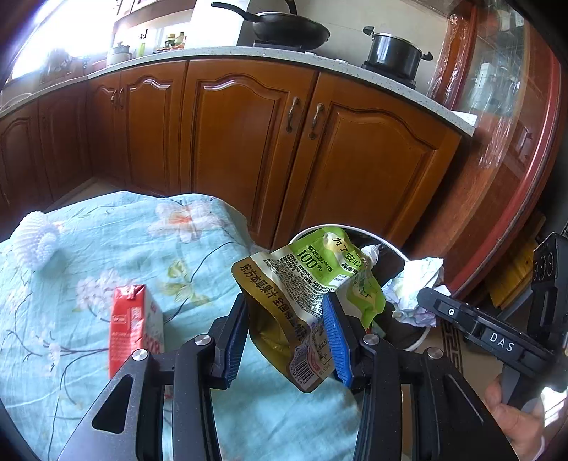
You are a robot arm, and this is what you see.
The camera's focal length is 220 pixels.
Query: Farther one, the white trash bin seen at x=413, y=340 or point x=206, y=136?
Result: Point x=206, y=136 is the more distant one.
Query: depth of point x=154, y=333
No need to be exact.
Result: Its depth is about 0.14m.
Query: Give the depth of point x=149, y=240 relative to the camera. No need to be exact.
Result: Estimated at 0.24m.
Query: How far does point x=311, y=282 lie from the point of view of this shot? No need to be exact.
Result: The camera is 0.13m from point x=311, y=282.
